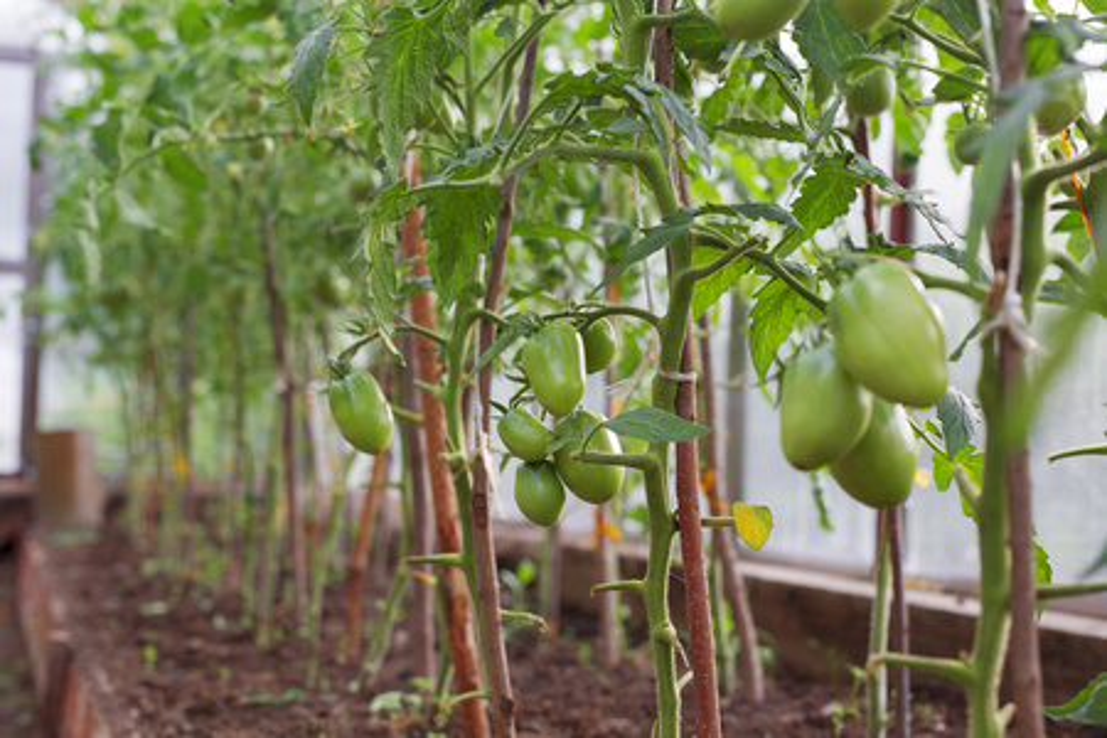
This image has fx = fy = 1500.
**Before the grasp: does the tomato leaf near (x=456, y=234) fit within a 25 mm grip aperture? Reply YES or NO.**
NO

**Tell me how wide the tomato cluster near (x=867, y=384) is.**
71 mm

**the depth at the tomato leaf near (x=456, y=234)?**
909 mm

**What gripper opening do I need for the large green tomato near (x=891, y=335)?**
48 mm

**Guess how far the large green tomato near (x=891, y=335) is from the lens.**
650 mm

